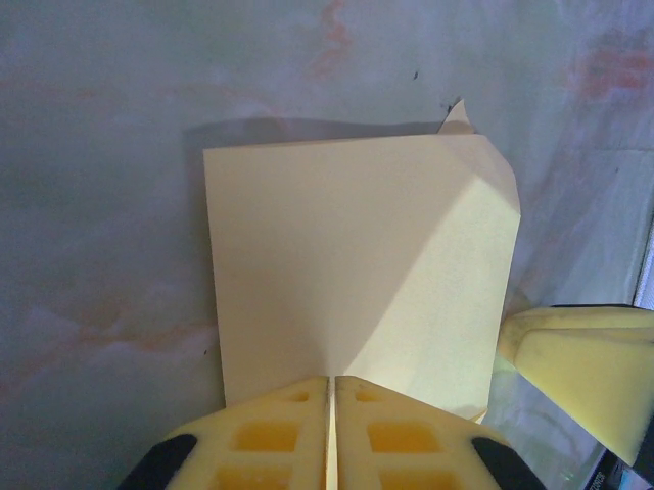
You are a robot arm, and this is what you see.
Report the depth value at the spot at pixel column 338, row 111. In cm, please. 8.2
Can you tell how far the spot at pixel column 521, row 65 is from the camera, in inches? 5.1
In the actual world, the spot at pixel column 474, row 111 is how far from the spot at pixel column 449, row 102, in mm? 14
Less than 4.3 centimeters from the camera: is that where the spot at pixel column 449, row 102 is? No
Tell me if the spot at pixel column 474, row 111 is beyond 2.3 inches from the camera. Yes
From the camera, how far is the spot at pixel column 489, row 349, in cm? 14.8
